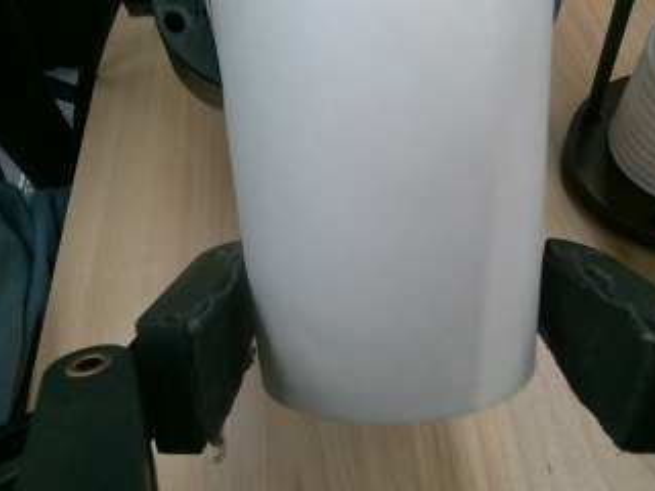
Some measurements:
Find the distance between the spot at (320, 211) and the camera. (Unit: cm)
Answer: 6.8 cm.
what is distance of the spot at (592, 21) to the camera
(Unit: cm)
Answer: 26.3 cm.
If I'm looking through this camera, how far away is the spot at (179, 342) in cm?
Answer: 6.7 cm.
